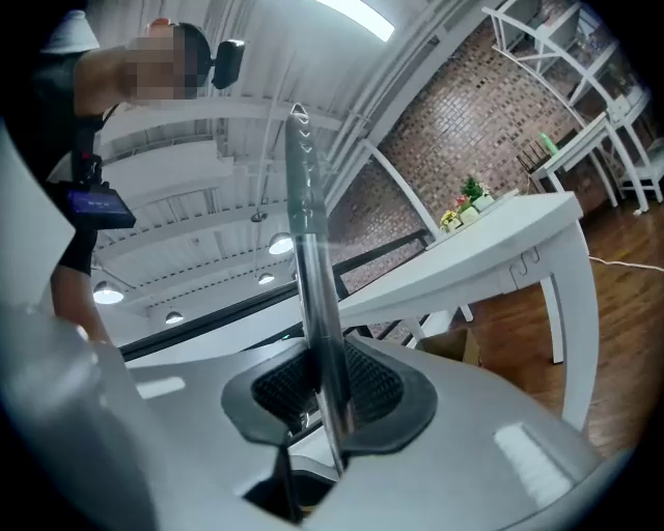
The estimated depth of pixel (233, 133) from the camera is 4.2 ft.
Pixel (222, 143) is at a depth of 4.3 ft.
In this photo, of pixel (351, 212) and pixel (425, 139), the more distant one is pixel (351, 212).
